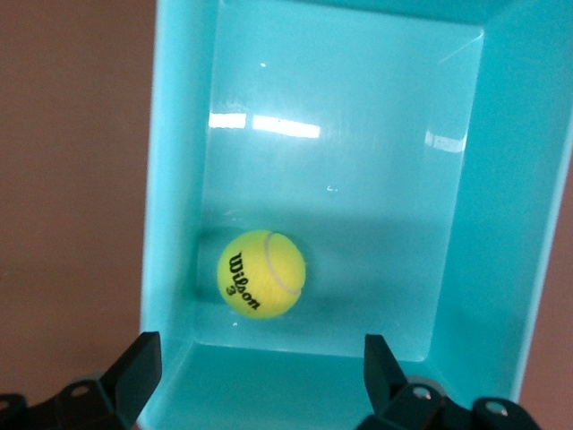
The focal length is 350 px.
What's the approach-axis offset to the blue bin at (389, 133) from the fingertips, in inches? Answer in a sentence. Projected onto the approach axis, the distance from the fingertips to the blue bin at (389, 133) comes to 5.4 inches.
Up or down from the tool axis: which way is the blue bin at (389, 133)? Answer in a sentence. In the gripper's own frame, pointing straight at the blue bin at (389, 133) requires the gripper to move up.
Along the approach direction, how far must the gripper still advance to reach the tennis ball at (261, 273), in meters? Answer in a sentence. Counting only the direction the gripper points, the tennis ball at (261, 273) is ahead of the jaw tips by 0.076 meters.
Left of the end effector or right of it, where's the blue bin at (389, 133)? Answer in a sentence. With respect to the fingers, the blue bin at (389, 133) is located on the right.
